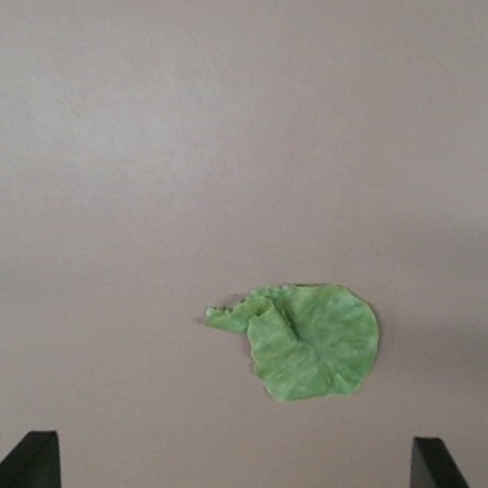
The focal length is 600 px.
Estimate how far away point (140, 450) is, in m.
0.55
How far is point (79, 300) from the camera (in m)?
0.54
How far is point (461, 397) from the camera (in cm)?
52.6
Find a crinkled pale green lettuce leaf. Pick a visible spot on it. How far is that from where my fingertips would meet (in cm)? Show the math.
Where the fingertips would meet: pixel (236, 466), depth ≈ 16.4 cm
Crinkled pale green lettuce leaf: pixel (311, 334), depth ≈ 52.1 cm
Forward = object depth - fingertip depth = 52.1 - 16.4 = 35.7 cm
Right of the fingertips ≈ 4.3 cm
Down from the fingertips ≈ 2.0 cm
Distance = sqrt(forward^2 + right^2 + down^2) = sqrt(35.7^2 + 4.3^2 + 2.0^2) = 36.0 cm
